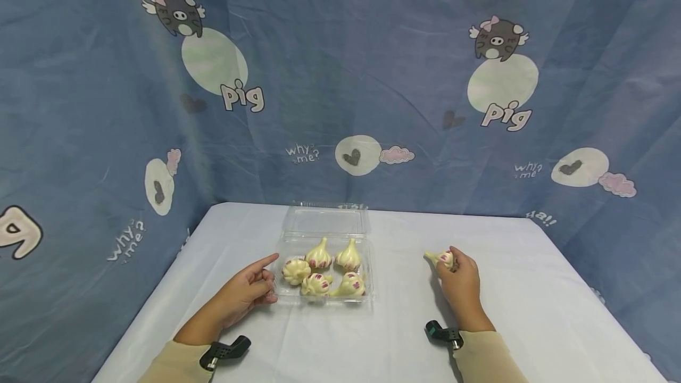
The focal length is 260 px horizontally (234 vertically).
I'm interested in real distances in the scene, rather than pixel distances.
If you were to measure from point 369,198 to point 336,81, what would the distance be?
37.5 cm

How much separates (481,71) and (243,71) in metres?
0.504

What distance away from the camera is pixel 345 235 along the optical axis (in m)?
0.689

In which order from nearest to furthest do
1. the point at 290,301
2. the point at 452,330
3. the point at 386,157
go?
the point at 452,330 → the point at 290,301 → the point at 386,157

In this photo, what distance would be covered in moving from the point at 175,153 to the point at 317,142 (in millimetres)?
340

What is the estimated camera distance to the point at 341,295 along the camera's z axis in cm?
52.5

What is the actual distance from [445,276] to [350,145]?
40.2cm

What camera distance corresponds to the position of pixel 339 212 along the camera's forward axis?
77.0cm

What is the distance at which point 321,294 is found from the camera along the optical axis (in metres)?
0.519

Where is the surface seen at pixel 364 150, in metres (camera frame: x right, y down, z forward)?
(0.040, -0.116, 0.666)

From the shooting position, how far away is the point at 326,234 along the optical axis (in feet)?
2.306

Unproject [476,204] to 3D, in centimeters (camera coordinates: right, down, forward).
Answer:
(38.3, 4.6, 77.2)

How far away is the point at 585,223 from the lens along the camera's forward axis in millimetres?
694

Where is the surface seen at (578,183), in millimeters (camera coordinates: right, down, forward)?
(623, -24, 701)

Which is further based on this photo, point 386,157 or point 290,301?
point 386,157

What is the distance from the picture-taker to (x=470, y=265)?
0.549 metres

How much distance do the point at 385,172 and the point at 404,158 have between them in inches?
2.72

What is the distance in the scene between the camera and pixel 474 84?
0.566 metres

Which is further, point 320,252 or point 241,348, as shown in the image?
point 320,252

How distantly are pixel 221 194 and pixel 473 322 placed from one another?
70.8 cm

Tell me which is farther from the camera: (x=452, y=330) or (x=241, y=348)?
(x=452, y=330)

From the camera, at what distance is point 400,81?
1.856 feet

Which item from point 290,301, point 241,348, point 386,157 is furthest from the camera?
point 386,157
